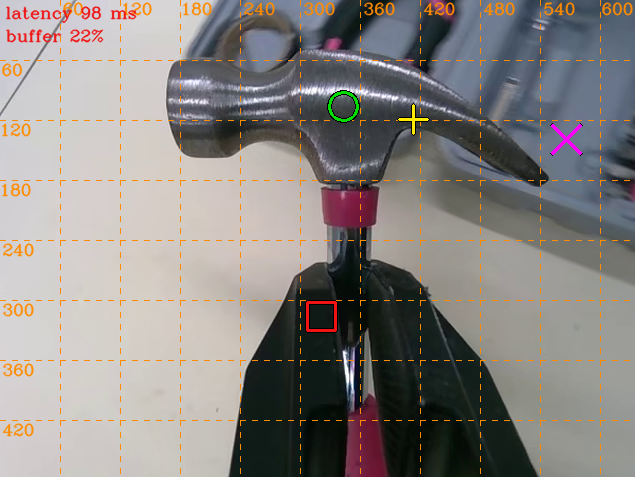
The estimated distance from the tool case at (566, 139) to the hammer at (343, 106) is 11.9 cm.
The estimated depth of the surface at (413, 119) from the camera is 8.5 cm.
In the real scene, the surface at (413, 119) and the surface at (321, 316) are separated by 4.4 cm, point to point.
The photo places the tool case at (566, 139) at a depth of 16.0 cm.
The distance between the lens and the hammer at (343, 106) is 8.4 cm.
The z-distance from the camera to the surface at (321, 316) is 7.4 cm.
